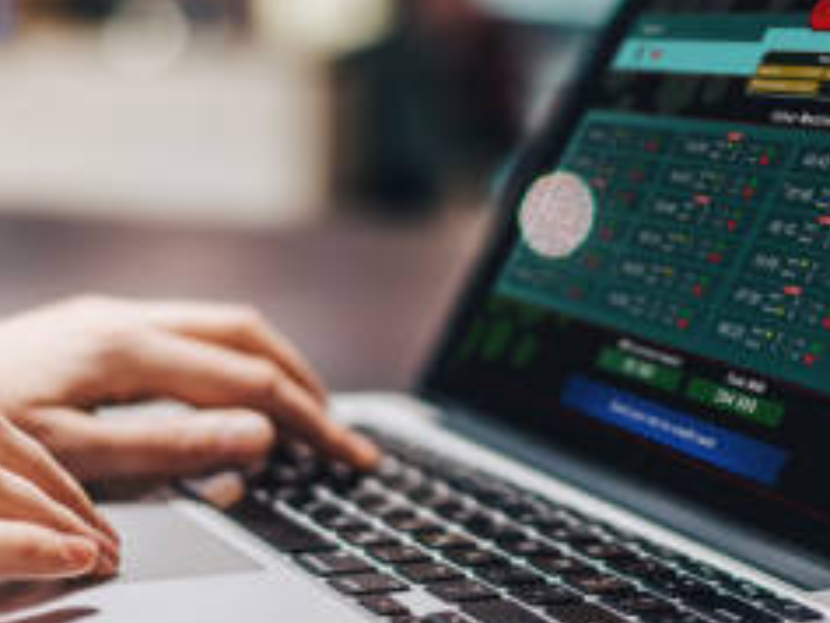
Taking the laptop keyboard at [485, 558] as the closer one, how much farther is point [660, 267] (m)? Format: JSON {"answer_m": 0.124}
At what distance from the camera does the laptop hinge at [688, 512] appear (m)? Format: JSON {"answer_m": 0.781}
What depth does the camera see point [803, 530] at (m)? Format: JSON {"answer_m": 0.741}
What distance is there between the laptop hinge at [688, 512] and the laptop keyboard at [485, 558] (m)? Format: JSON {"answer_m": 0.088}
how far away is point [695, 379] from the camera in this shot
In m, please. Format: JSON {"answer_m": 0.808}
